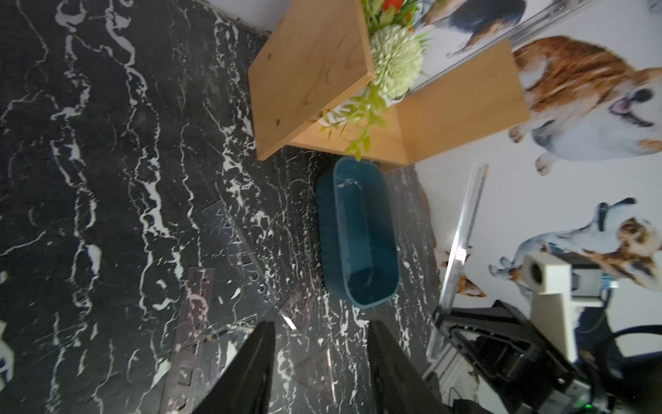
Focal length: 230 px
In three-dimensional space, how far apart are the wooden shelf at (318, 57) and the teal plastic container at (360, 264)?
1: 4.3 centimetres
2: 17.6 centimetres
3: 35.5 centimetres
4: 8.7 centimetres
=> 3
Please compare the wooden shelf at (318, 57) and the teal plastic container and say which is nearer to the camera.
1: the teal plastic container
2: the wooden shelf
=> 2
